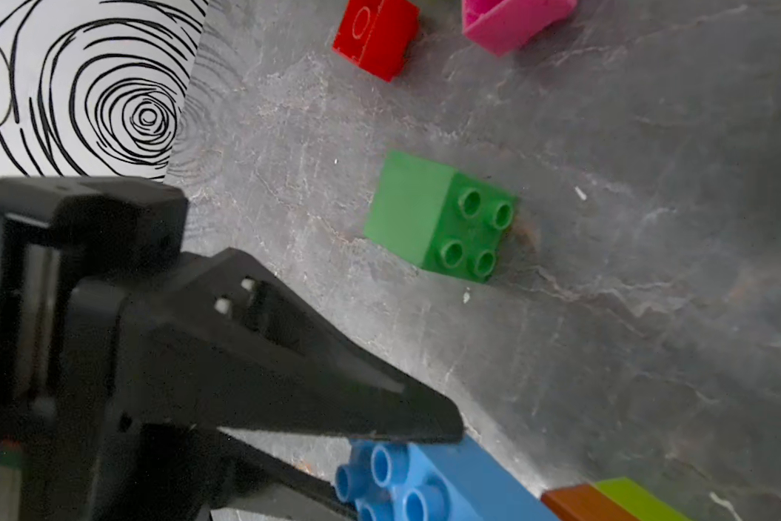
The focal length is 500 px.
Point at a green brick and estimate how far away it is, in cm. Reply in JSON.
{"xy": [440, 218], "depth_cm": 15.9}
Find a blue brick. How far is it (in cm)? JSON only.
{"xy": [449, 510], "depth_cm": 10.5}
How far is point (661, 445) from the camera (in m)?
0.129
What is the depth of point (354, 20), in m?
0.236
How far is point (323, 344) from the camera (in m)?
0.137
